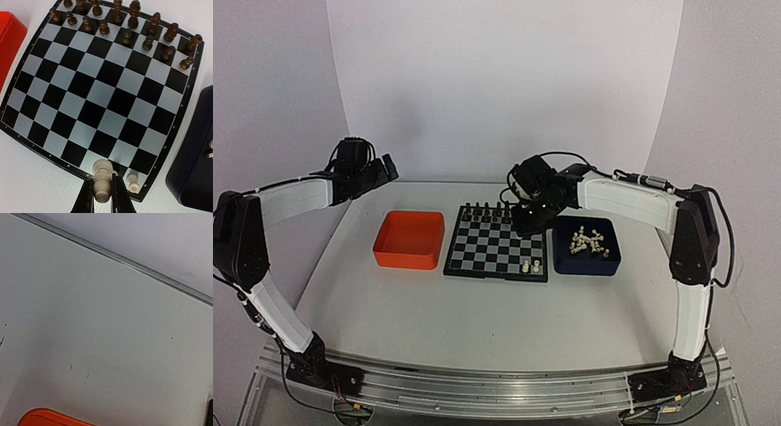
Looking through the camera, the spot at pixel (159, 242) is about 42.4 cm away.
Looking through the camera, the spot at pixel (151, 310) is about 41.5 cm away.
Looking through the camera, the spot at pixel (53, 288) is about 37.8 cm away.
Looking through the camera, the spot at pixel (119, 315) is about 39.4 cm away.
